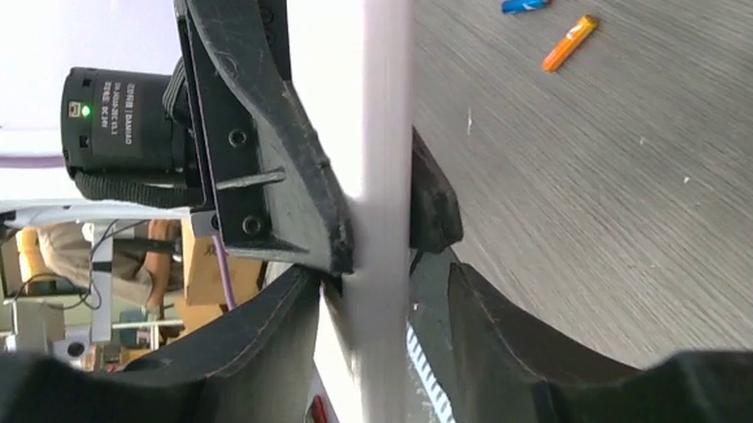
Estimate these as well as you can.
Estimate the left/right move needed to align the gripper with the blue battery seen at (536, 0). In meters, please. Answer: 0.099 m right
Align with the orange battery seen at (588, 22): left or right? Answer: Right
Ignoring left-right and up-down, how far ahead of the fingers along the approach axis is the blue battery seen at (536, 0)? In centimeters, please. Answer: 24.4 cm
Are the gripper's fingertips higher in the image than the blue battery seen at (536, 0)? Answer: No
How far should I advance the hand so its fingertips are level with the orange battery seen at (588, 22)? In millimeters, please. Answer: 199 mm
